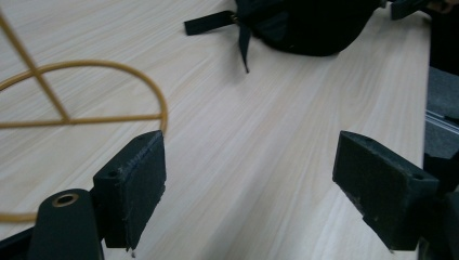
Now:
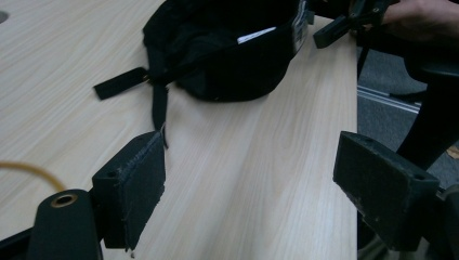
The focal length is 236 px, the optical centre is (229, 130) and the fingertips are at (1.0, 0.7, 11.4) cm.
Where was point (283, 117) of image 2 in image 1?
[351, 74]
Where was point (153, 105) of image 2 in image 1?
[239, 38]
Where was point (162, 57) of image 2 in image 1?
[250, 2]
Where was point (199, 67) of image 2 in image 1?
[284, 10]
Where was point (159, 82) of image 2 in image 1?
[245, 22]
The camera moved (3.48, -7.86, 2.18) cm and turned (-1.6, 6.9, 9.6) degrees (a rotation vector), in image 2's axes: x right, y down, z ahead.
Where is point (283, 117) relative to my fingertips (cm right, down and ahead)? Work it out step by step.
In image 1: (351, 74)
Lens distortion: small
Corrected for the turn = (351, 74) rotated by (1.6, -6.9, -9.6) degrees = (307, 54)
Disparity in y = 54 - 117 = -63 px
Pixels from centre = 54 - 130 = -76 px
Depth = (focal length × move down - pixels from centre × move ahead) / disparity = (236 × (-7.86) - (-76) × 2.18) / (-63) = (-1854.96 - (-165.68)) / (-63) = -1689.28 / (-63) = 26.8 cm
Right of the camera = (x - centre x) × depth / focal length = (283 - 229) × 26.8 / 236 = 6.1 cm
Down from the camera = (y - centre y) × depth / focal length = (117 - 130) × 26.8 / 236 = -1.5 cm
Offset = (right, down, depth) - fingertips = (6.1, -1.5, 26.8) - (1.0, 0.7, 11.4) = (5.1, -2.2, 15.4) cm
Would closing now pinch that exact spot? no
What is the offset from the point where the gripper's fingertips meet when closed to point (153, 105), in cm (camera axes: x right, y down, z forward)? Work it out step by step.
In image 1: (239, 38)
Lens distortion: small
Corrected for the turn = (239, 38) rotated by (1.6, -6.9, -9.6) degrees = (194, 32)
Disparity in y = 32 - 105 = -73 px
Pixels from centre = 32 - 130 = -98 px
Depth = (focal length × move down - pixels from centre × move ahead) / disparity = (236 × (-7.86) - (-98) × 2.18) / (-73) = (-1854.96 - (-213.64)) / (-73) = -1641.32 / (-73) = 22.5 cm
Right of the camera = (x - centre x) × depth / focal length = (153 - 229) × 22.5 / 236 = -7.2 cm
Down from the camera = (y - centre y) × depth / focal length = (105 - 130) × 22.5 / 236 = -2.4 cm
Offset = (right, down, depth) - fingertips = (-7.2, -2.4, 22.5) - (1.0, 0.7, 11.4) = (-8.2, -3.1, 11.1) cm
Would closing now pinch that exact spot? no
